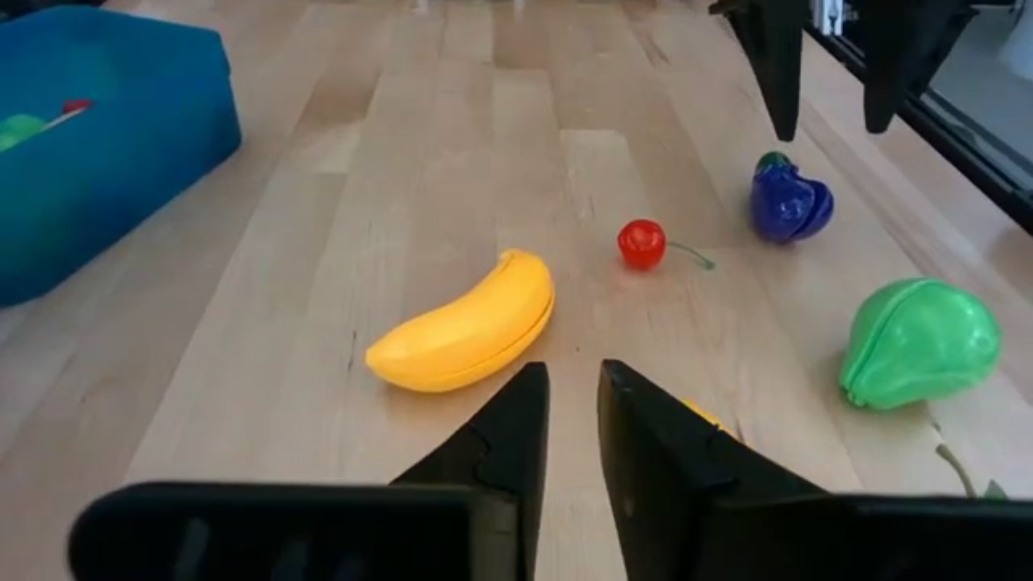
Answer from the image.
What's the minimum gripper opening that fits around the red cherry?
Approx. 1 in.
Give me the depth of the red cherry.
Approx. 11 in.
